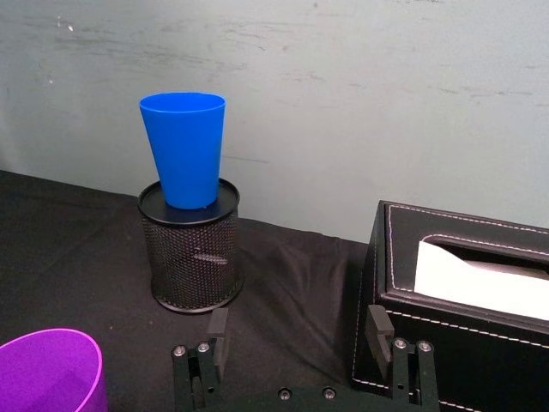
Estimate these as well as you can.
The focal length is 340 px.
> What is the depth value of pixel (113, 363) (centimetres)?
It's roughly 25.6 cm from the lens.
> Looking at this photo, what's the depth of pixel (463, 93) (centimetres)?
Approximately 56.8 cm.
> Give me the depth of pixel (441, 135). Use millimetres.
About 610 mm.
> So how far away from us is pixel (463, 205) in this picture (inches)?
The depth is 26.2 in.
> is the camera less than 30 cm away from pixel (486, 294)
yes
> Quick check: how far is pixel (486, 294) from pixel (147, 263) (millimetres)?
Close to 305 mm.
